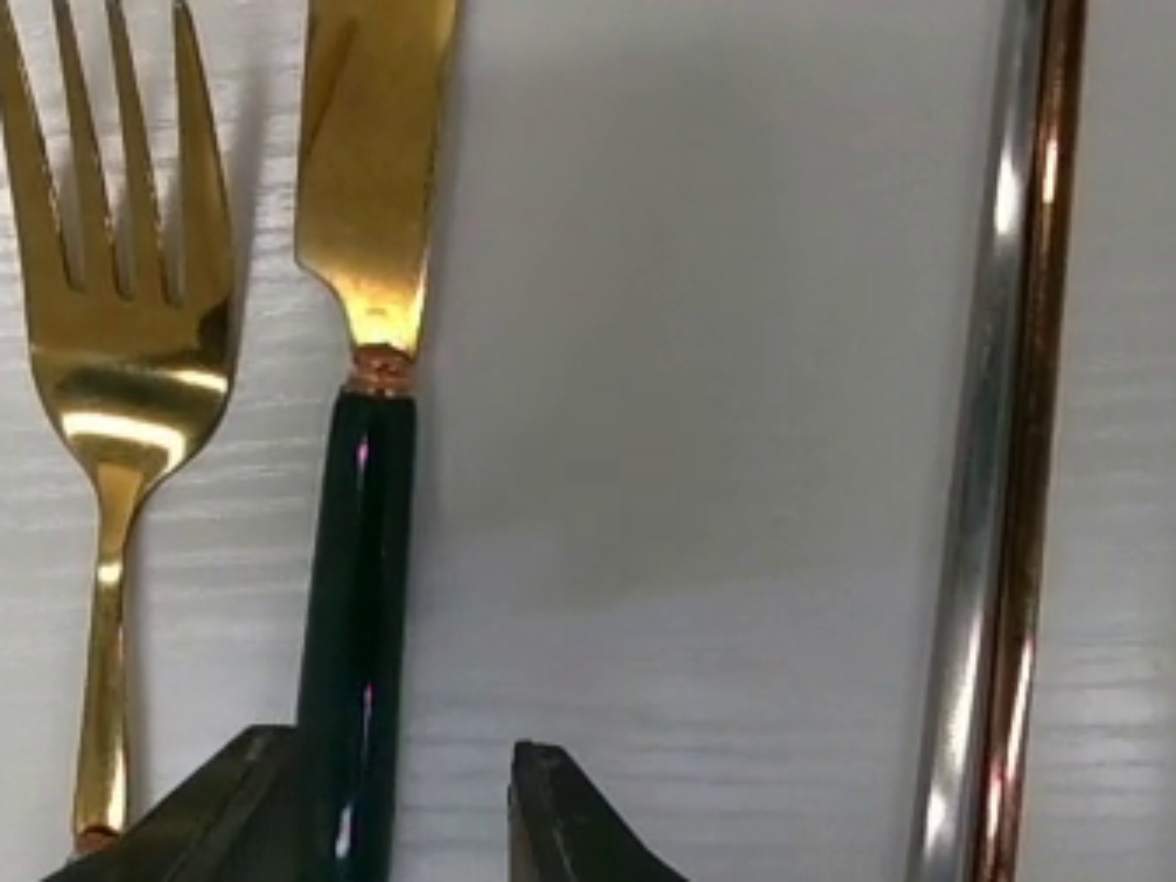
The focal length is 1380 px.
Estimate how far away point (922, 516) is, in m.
0.16
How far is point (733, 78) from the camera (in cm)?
14.2
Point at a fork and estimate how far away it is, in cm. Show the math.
Location: (138, 337)
Edge pixels: (49, 413), (230, 395)
Size in the image = sqrt((230 - 49)^2 + (413 - 395)^2) = 182 px
Real size: about 2.1 cm
Distance from the camera = focal length * real size / size in the image = 1380 * 2.1 / 182 = 15.9 cm
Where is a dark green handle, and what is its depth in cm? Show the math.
Location: (355, 624)
Edge pixels: (299, 687), (397, 692)
Size in the image = sqrt((397 - 299)^2 + (692 - 687)^2) = 98 px
Real size: about 1.2 cm
Distance from the camera = focal length * real size / size in the image = 1380 * 1.2 / 98 = 16.9 cm
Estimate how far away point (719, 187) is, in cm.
14.6
